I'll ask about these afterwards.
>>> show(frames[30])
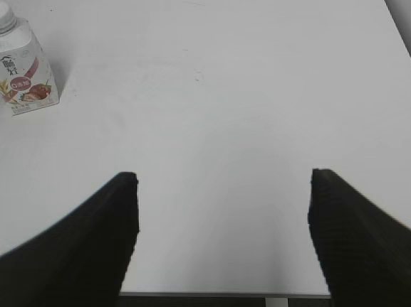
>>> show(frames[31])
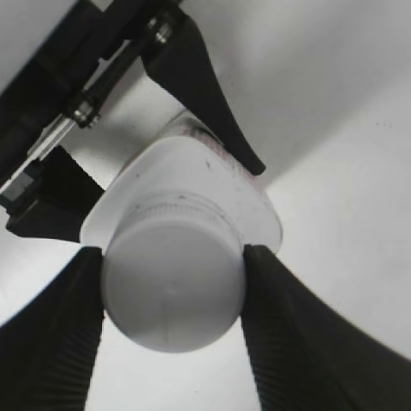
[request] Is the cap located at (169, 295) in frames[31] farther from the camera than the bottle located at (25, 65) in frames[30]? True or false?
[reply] False
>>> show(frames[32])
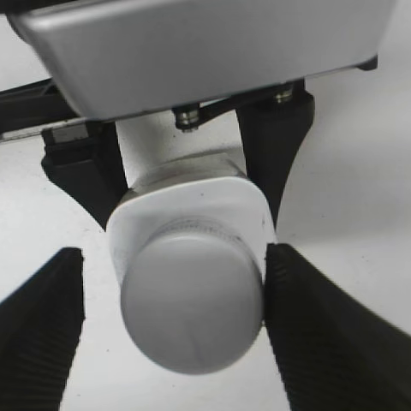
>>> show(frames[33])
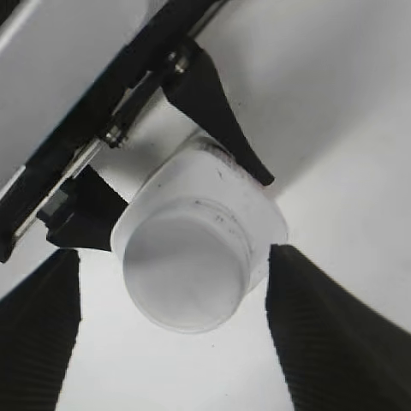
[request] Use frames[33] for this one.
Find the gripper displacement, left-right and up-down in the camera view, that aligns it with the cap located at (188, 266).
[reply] Right 4 millimeters / up 0 millimeters
